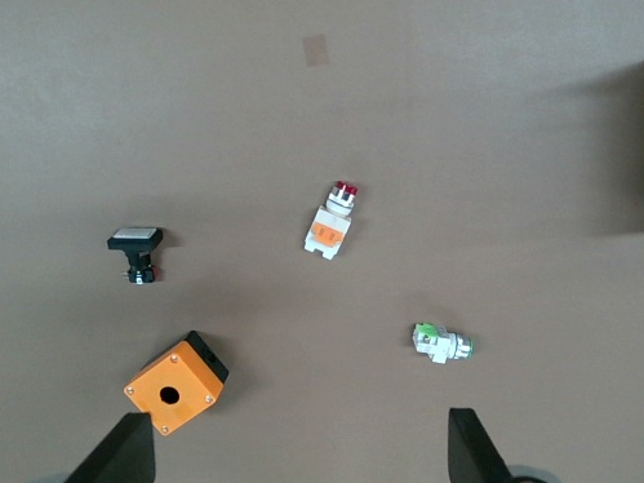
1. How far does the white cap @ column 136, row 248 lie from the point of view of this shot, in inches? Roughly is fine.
21 inches
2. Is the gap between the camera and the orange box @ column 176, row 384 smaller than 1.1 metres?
Yes
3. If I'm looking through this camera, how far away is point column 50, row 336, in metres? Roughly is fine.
0.61 metres
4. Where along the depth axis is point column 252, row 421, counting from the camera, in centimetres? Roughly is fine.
62 centimetres
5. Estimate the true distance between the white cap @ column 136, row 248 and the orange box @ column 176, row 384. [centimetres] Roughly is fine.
15 centimetres
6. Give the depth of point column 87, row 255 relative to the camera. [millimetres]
582 millimetres
